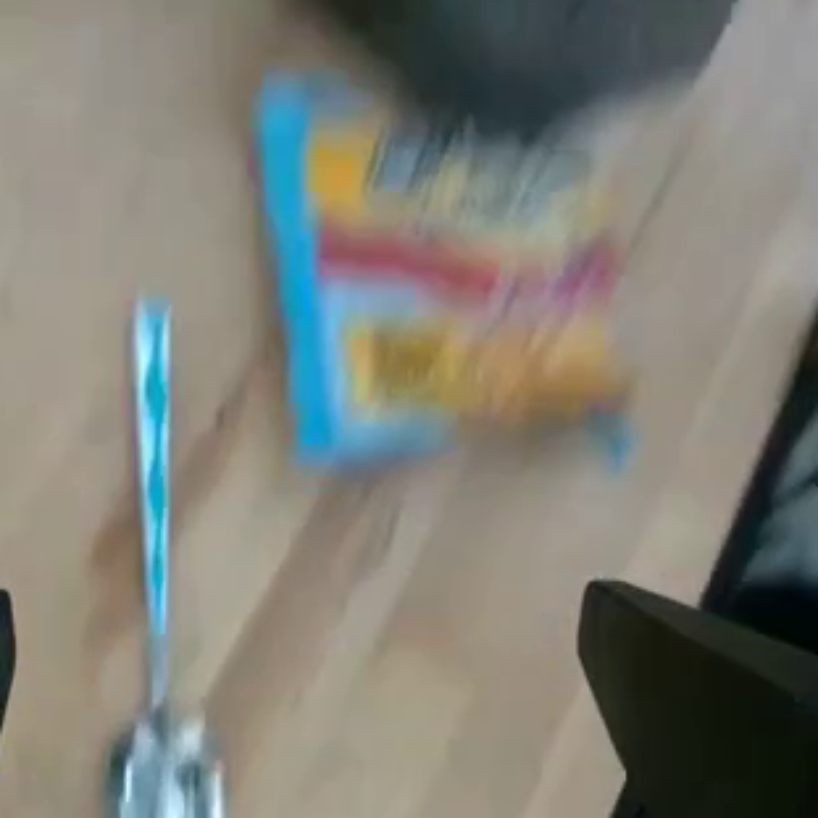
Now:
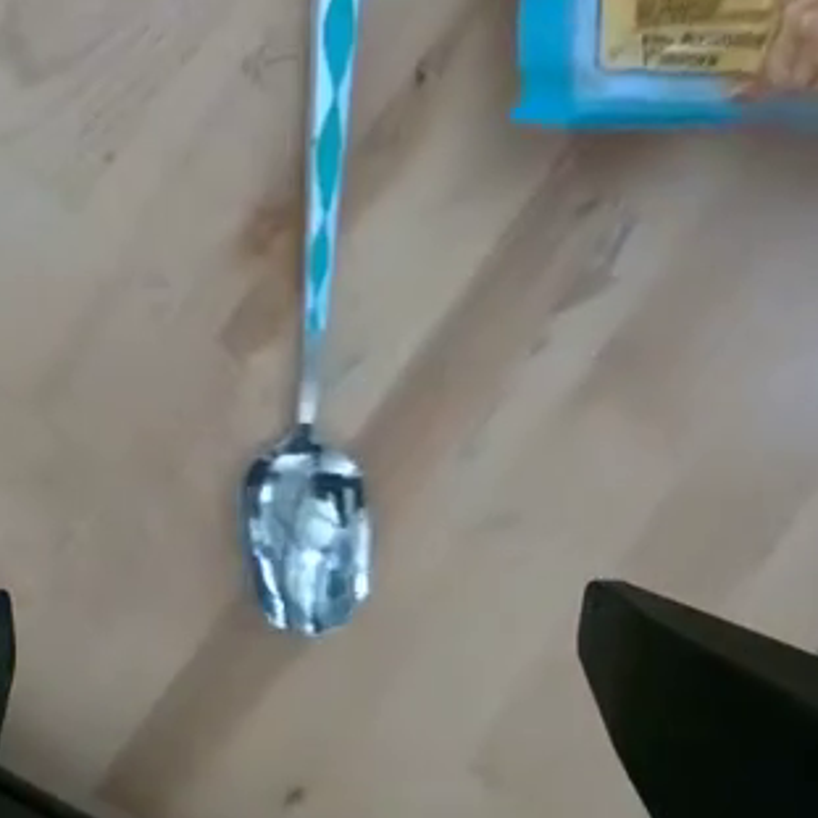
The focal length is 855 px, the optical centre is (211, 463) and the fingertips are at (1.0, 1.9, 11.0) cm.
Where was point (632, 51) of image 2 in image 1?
[377, 398]
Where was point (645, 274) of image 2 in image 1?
[414, 549]
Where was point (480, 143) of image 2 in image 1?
[266, 475]
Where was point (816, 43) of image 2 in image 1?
[502, 382]
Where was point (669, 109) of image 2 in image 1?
[409, 431]
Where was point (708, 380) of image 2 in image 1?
[478, 620]
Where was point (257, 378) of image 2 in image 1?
[111, 672]
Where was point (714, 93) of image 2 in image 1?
[441, 415]
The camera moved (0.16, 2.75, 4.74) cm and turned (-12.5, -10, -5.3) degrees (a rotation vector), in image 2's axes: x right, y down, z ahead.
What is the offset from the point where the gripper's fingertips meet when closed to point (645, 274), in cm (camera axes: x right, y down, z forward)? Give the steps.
Match in image 1: (414, 549)
Lens distortion: small
Without the rotation = (414, 549) rotated by (12.5, 10, 5.3) degrees = (580, 388)
Disparity in y = 388 - 274 = 114 px
Pixels from centre = 388 - 463 = -75 px
Depth = (focal length * move down - pixels from centre * move ahead) / disparity = (855 * 2.75 - (-75) * 4.74) / 114 = (2351.25 - (-355.5)) / 114 = 2706.75 / 114 = 23.7 cm
Right of the camera = (x - centre x) * depth / focal length = (645 - 211) * 23.7 / 855 = 12.0 cm
Down from the camera = (y - centre y) * depth / focal length = (274 - 463) * 23.7 / 855 = -5.2 cm
Offset = (right, down, depth) - fingertips = (12.0, -5.2, 23.7) - (1.0, 1.9, 11.0) = (11.0, -7.1, 12.7) cm
If I closed now, would that point be between the fingertips? no
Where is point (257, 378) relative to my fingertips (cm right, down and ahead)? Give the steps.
Match in image 1: (111, 672)
Lens distortion: small
Without the rotation = (111, 672) rotated by (12.5, 10, 5.3) degrees = (252, 478)
Disparity in y = 478 - 378 = 100 px
Pixels from centre = 478 - 463 = 15 px
Depth = (focal length * move down - pixels from centre * move ahead) / disparity = (855 * 2.75 - 15 * 4.74) / 100 = (2351.25 - 71.1) / 100 = 2280.15 / 100 = 22.8 cm
Right of the camera = (x - centre x) * depth / focal length = (257 - 211) * 22.8 / 855 = 1.2 cm
Down from the camera = (y - centre y) * depth / focal length = (378 - 463) * 22.8 / 855 = -2.3 cm
Offset = (right, down, depth) - fingertips = (1.2, -2.3, 22.8) - (1.0, 1.9, 11.0) = (0.2, -4.2, 11.8) cm
If I closed now, would that point be between the fingertips? no
